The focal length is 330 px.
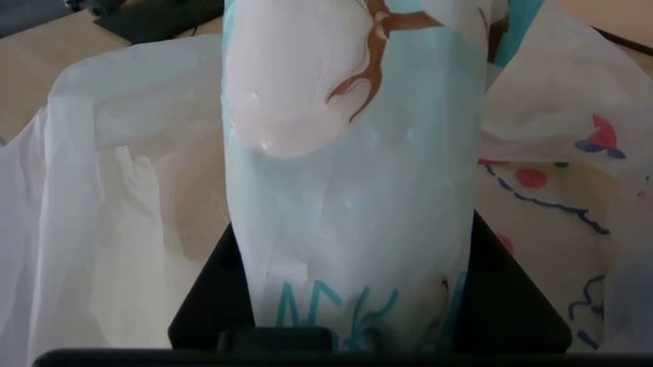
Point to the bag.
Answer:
(112, 204)

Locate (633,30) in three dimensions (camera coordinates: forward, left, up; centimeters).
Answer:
(28.4, -26.1, 13.5)

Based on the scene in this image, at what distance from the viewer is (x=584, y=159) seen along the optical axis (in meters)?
0.178

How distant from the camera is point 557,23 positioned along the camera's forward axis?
19.2cm

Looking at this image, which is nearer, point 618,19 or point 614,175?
point 614,175

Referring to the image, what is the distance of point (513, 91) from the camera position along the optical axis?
0.667ft

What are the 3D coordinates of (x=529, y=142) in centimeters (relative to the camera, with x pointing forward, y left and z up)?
(19.3, -11.8, 2.6)

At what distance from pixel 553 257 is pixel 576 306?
0.022m

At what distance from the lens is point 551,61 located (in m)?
0.192

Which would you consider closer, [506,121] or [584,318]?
[584,318]

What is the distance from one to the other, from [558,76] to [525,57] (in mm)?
23

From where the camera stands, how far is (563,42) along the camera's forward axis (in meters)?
0.189

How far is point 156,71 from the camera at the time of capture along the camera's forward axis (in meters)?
0.166

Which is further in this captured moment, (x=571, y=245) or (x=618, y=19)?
(x=618, y=19)

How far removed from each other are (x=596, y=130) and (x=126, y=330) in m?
0.255

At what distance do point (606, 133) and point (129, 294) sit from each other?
0.841 feet

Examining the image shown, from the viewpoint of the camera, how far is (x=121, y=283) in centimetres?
17.5

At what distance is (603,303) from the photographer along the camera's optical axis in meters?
0.139

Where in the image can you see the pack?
(351,153)
